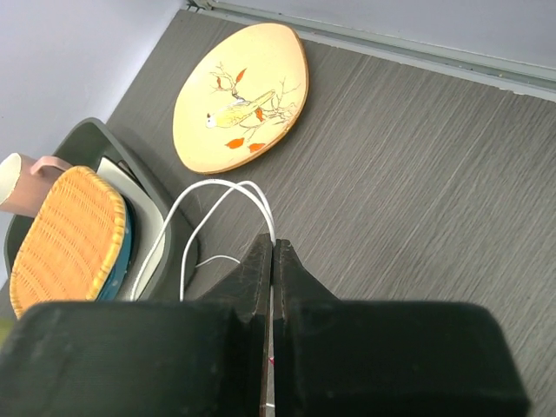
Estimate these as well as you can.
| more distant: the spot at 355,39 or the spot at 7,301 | The spot at 7,301. |
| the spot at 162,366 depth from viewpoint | 3 cm. |
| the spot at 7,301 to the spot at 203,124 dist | 48 cm. |
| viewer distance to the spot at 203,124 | 44 cm. |
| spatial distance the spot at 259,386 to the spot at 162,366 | 4 cm. |
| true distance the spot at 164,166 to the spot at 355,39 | 29 cm. |
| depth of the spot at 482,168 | 27 cm. |
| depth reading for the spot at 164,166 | 47 cm. |
